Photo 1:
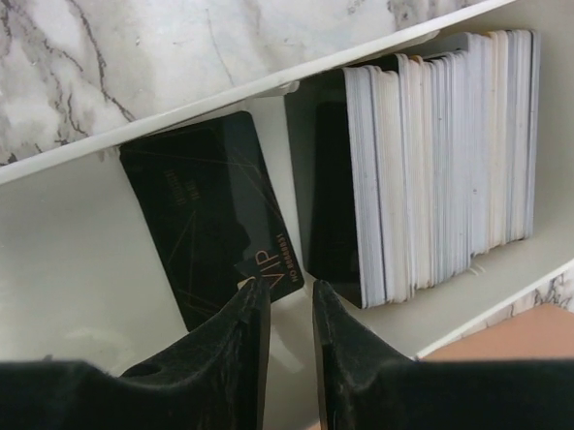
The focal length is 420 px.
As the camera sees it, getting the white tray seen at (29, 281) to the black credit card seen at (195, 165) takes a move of 6.0 centimetres right, 4.6 centimetres up and 1.4 centimetres forward.
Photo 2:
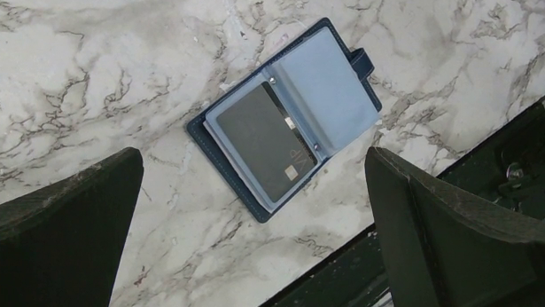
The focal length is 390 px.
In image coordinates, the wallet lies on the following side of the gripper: right.
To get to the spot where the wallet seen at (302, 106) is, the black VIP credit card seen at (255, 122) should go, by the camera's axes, 3.8 centimetres right, 1.3 centimetres up and 1.7 centimetres forward.
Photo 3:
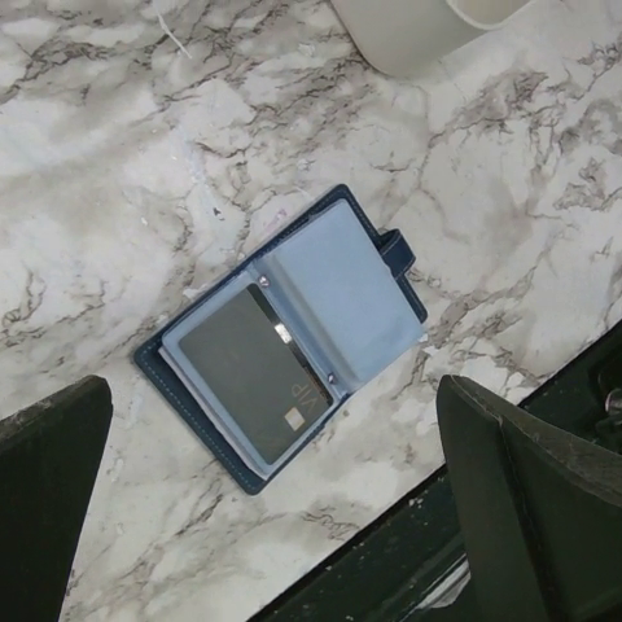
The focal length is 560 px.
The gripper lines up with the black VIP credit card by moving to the left.
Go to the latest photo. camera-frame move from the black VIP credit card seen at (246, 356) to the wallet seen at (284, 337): 1.9 centimetres right, 1.0 centimetres up and 1.1 centimetres forward
